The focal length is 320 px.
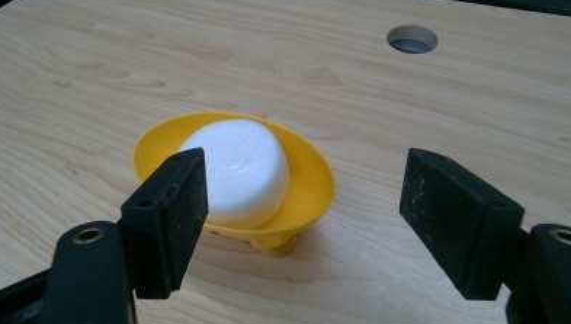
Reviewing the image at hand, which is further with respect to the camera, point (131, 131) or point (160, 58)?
point (160, 58)

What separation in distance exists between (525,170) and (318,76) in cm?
18.2

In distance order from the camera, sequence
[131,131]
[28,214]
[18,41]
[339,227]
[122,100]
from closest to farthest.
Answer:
[339,227], [28,214], [131,131], [122,100], [18,41]

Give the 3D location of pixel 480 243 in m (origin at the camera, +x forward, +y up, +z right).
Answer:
(0.072, -0.018, 0.044)

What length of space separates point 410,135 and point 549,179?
9.7 cm

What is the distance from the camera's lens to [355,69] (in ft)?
1.00

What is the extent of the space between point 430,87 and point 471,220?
24.1cm

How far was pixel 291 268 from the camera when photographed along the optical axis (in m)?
0.20

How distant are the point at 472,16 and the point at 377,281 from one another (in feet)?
1.02

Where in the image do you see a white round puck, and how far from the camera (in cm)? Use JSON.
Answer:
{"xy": [241, 169], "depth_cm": 17.1}

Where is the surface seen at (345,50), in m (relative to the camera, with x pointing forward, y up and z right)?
(0.323, 0.115, 0.061)

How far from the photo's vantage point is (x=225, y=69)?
320 mm

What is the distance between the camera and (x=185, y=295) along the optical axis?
0.20m

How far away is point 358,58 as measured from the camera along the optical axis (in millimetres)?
314

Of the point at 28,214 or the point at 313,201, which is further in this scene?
the point at 28,214

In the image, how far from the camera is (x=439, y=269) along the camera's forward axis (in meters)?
0.20

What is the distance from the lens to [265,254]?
0.677 feet

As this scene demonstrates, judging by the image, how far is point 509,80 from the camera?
28.3cm
